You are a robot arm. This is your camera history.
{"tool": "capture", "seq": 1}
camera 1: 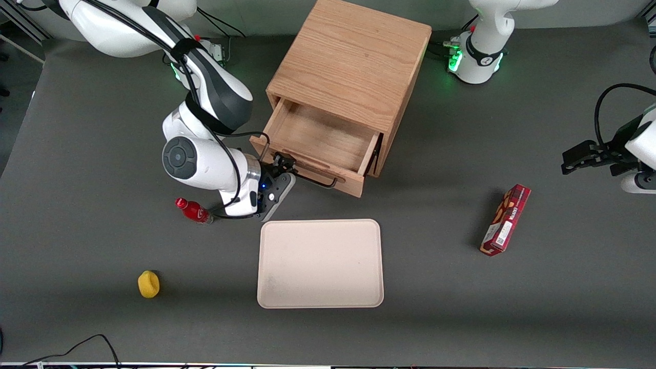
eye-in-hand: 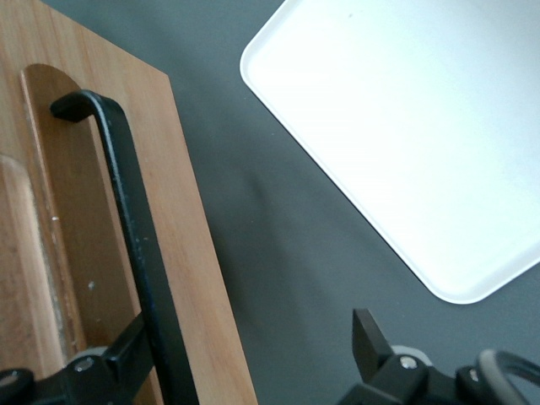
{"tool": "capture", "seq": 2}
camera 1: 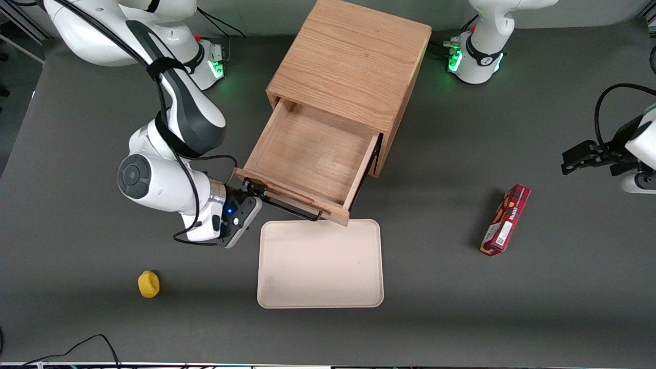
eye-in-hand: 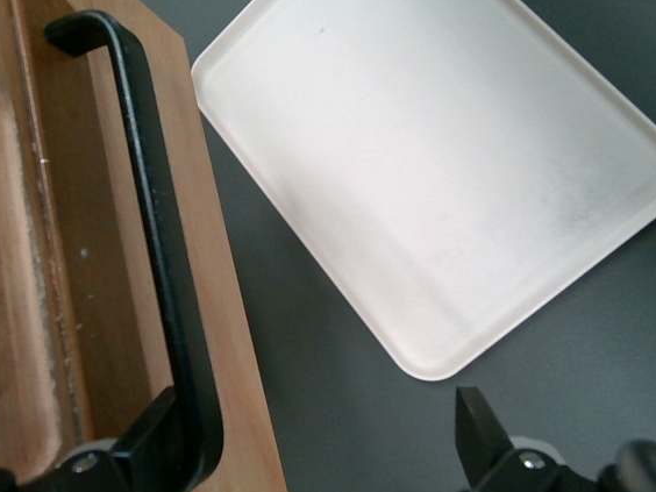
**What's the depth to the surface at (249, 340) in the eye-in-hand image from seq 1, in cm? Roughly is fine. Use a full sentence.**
The surface at (249, 340) in the eye-in-hand image from seq 1 sits 42 centimeters from the camera.

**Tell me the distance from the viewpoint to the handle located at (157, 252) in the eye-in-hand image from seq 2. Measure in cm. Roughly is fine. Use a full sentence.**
The estimated depth of the handle located at (157, 252) in the eye-in-hand image from seq 2 from the camera is 14 centimeters.

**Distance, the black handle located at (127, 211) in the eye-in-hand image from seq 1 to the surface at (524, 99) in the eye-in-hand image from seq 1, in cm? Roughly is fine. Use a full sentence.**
The 3D distance between the black handle located at (127, 211) in the eye-in-hand image from seq 1 and the surface at (524, 99) in the eye-in-hand image from seq 1 comes to 36 centimeters.

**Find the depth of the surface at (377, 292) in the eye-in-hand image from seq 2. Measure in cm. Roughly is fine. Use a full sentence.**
The camera sees the surface at (377, 292) in the eye-in-hand image from seq 2 at a depth of 39 centimeters.

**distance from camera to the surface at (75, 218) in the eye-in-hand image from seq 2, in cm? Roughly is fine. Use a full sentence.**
Seen from the camera, the surface at (75, 218) in the eye-in-hand image from seq 2 lies at a depth of 16 centimeters.

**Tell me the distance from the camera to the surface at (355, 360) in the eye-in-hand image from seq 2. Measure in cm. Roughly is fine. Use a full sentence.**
The surface at (355, 360) in the eye-in-hand image from seq 2 lies at roughly 40 centimeters from the camera.

